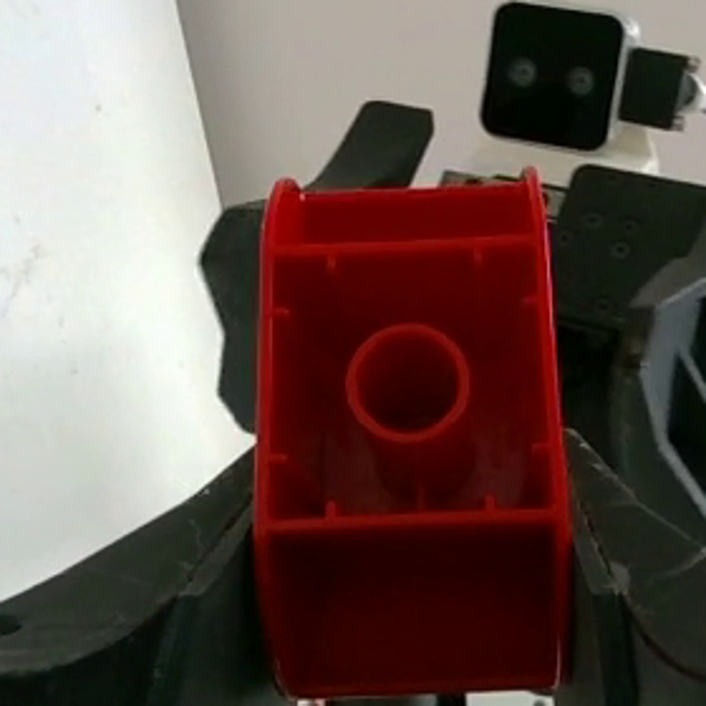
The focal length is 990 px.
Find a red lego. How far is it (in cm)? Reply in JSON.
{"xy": [412, 518], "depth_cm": 10.4}
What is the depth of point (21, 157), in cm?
45.1
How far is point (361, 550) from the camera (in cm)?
10.7
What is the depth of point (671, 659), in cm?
6.2
